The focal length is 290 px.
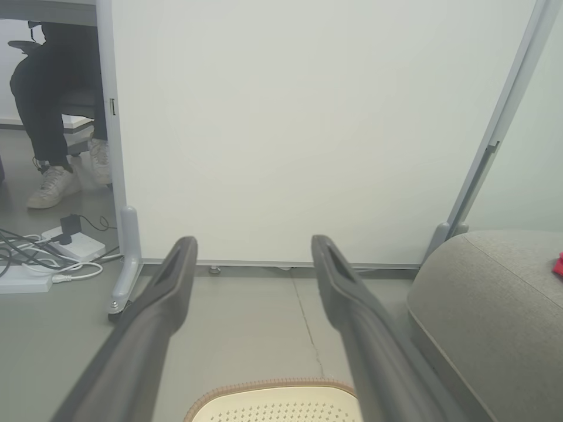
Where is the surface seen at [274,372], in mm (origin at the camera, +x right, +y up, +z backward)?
(-15, -345, -616)

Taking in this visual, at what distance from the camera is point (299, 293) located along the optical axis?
84.7 cm

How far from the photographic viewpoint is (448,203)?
0.891 metres

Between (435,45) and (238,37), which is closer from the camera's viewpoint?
(238,37)

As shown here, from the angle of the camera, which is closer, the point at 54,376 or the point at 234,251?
the point at 54,376

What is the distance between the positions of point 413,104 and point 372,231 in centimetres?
36.8

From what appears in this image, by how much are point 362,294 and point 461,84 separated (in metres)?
0.843

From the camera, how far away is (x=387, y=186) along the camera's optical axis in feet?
2.683

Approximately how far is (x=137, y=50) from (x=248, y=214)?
0.451 m

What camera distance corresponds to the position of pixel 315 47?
23.78 inches

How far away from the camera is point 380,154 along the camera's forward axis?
2.509ft

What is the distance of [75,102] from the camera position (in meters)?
1.030

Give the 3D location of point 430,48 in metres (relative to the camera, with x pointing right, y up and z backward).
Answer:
(0.339, 0.372, -0.658)

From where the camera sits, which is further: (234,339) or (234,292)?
(234,292)

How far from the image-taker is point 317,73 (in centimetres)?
63.2

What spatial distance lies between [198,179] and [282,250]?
1.070 ft

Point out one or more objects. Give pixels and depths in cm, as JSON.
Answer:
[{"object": "basket", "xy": [271, 404], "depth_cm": 44.3}, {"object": "smooth matt panel", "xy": [294, 118], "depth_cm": 66.9}]

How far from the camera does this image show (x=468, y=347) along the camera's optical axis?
53.9 cm
